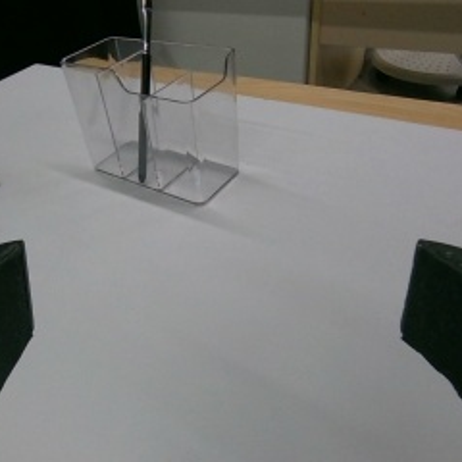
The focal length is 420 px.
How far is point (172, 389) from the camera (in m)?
0.21
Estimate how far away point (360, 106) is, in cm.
45.7
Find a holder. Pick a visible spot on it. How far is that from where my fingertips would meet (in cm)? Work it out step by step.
Where the fingertips would meet: pixel (211, 255), depth ≈ 11.2 cm
Holder: pixel (176, 124), depth ≈ 28.8 cm
Ahead = object depth - fingertip depth = 28.8 - 11.2 = 17.6 cm
Right of the fingertips ≈ -1.0 cm
Down from the fingertips ≈ -8.0 cm
Total distance = √(ahead² + right² + down²) = √(17.6² + (-1.0)² + (-8.0)²) = 19.4 cm
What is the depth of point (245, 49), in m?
1.55
